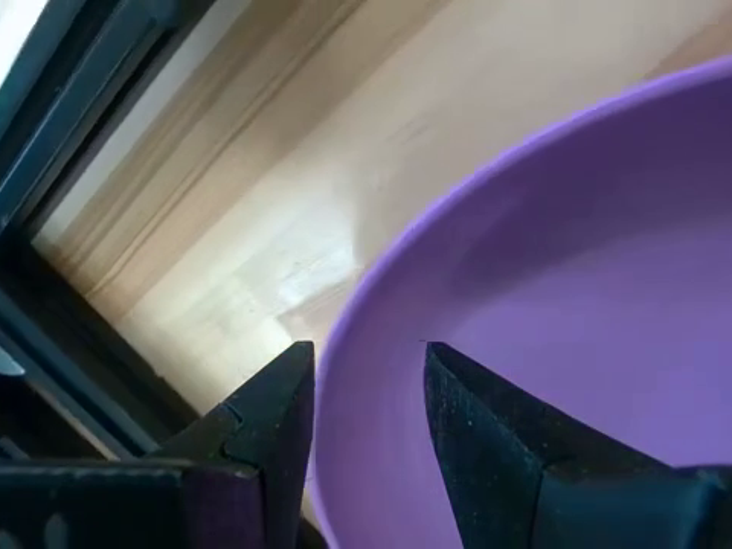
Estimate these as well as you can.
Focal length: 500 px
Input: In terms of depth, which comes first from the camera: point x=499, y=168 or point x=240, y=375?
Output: point x=499, y=168
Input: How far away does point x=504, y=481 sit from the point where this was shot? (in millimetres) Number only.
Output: 71
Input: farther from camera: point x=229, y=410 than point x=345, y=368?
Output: No.
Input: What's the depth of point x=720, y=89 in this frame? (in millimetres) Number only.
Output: 88
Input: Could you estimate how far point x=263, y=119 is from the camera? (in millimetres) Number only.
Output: 119
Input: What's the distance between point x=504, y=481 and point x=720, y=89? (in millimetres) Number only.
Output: 75
